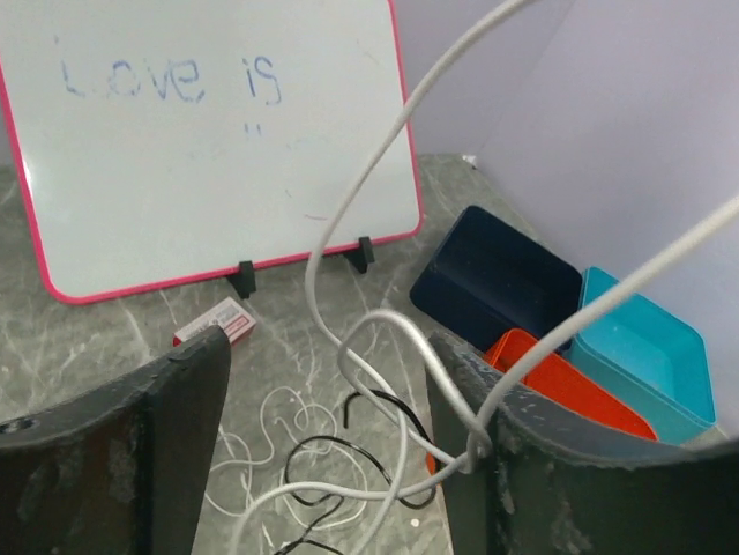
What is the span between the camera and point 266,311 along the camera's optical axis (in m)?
0.497

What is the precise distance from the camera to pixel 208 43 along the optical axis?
1.534 ft

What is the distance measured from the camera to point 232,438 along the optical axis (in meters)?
0.396

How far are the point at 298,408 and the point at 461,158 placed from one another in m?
0.619

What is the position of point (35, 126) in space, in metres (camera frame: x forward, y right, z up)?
(0.385, -0.269, 0.121)

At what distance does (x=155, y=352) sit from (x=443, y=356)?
35.8cm

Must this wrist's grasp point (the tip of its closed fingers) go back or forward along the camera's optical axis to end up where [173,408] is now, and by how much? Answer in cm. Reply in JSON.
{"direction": "back", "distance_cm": 4.7}

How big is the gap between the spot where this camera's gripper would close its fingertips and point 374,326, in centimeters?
39.8

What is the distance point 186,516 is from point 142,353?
33.9cm

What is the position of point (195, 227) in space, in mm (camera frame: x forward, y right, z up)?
(462, -164, 47)

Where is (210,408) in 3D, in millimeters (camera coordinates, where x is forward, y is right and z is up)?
(130, -42, -35)

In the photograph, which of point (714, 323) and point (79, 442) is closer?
point (79, 442)

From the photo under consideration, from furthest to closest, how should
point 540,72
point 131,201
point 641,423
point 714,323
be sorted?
1. point 540,72
2. point 714,323
3. point 641,423
4. point 131,201

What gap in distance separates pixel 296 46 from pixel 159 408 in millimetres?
508

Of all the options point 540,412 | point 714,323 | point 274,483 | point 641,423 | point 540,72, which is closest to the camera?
point 540,412

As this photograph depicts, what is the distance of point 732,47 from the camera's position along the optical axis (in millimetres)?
642

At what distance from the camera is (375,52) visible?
0.585 metres

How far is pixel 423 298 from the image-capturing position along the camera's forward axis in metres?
0.583

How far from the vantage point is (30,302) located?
0.403 m

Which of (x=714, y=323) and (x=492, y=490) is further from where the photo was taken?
(x=714, y=323)

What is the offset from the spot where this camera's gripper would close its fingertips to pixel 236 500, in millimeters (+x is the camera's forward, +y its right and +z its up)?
(217, -87, -148)

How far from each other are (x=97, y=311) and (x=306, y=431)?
21.0 centimetres

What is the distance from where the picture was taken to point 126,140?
0.426m

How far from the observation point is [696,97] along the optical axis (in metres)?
0.677

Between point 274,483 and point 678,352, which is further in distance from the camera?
point 678,352

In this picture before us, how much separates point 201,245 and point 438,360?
14.86 inches

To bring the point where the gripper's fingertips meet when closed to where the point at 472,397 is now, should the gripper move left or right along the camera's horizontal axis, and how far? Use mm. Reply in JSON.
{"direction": "right", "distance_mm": 34}
